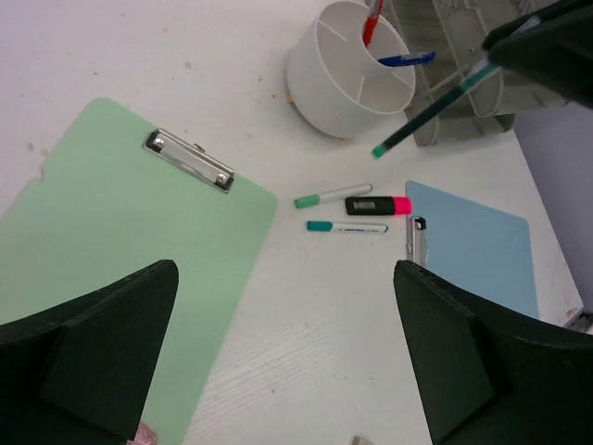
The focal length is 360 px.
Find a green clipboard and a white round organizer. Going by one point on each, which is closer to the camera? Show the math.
Green clipboard: pixel (109, 210), depth ≈ 34.0 cm
White round organizer: pixel (340, 88), depth ≈ 38.7 cm
Comparison: 34.0 < 38.7
Answer: green clipboard
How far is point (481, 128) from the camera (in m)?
0.650
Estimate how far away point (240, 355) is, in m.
0.369
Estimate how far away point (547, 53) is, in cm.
22.5
